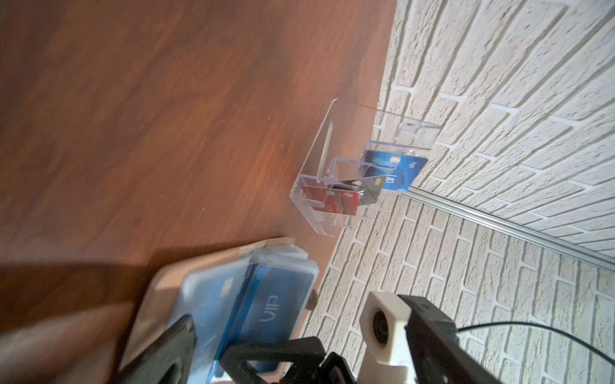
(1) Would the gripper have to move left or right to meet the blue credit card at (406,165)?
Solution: right
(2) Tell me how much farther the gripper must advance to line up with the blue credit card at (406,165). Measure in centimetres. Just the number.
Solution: 13.6
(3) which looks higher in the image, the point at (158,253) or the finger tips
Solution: the point at (158,253)
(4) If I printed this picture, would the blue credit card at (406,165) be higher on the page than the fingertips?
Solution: yes
